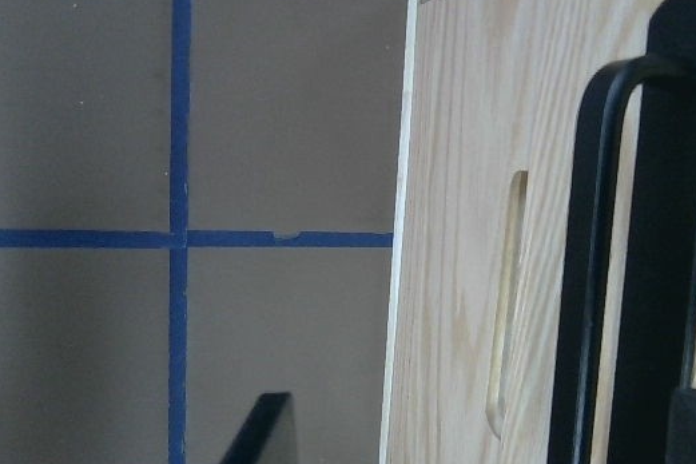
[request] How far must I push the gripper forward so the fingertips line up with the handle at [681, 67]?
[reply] Around 3.8 cm.
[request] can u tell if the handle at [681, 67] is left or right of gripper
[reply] Right.
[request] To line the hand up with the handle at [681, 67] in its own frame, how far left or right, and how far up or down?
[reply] 5.7 cm to the right, 8.7 cm up.
